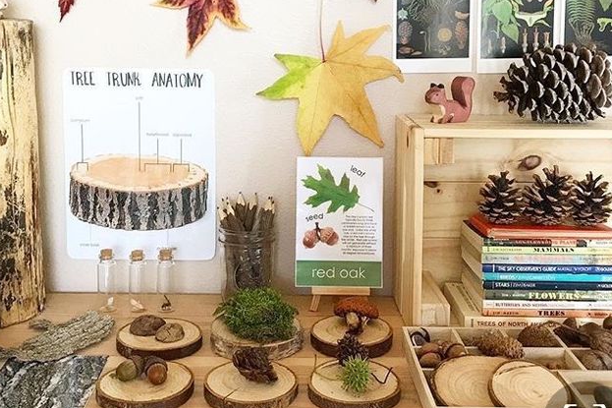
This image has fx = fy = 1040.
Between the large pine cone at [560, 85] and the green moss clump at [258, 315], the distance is 1.4 feet.
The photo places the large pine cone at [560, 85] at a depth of 4.0 feet.
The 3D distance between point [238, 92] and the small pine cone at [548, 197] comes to 1.3 feet.
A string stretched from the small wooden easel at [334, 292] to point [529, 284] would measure 0.8 feet.
